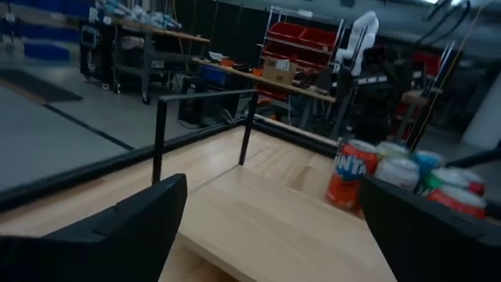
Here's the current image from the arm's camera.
- side offset the white can at (397,171): 22.2 centimetres to the right
- the orange can at (355,161) lateral position vs fingertips: 16.9 centimetres to the right
